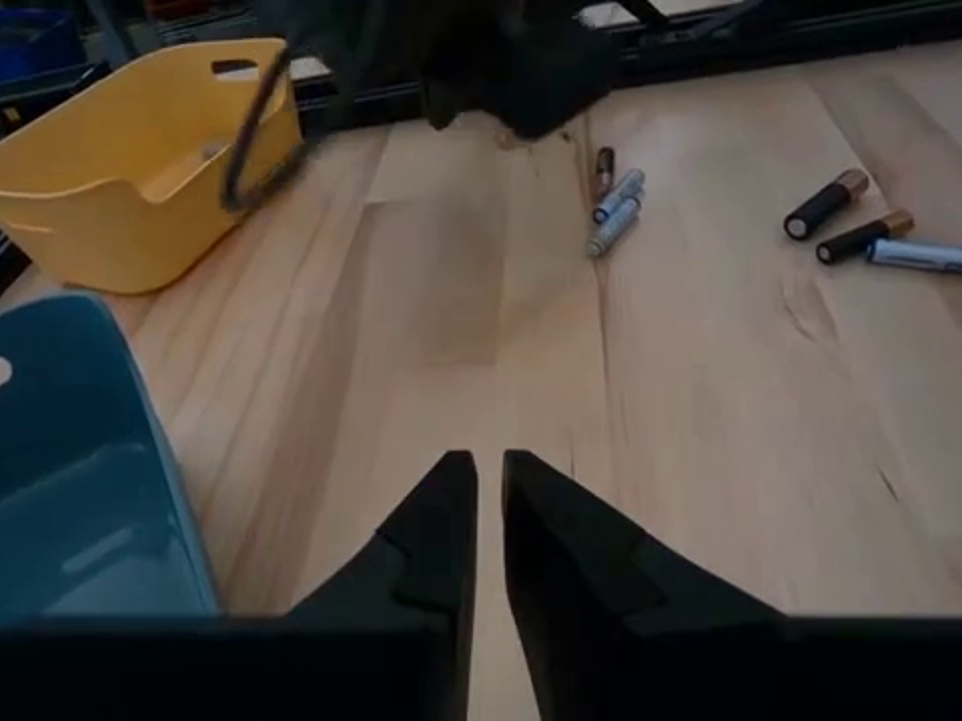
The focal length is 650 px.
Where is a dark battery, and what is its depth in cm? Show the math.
Location: (844, 247)
Opposite edges: (818, 258), (912, 218)
Span in pixels = √((912 - 818)² + (258 - 218)²) = 102 px
Actual span ≈ 4.5 cm
Distance from the camera = focal length × actual span / span in pixels = 650 × 4.5 / 102 = 28.7 cm
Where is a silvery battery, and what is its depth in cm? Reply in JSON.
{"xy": [630, 183], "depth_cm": 35.9}
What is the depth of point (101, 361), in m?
0.273
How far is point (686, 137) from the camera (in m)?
0.391
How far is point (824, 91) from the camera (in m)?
0.394
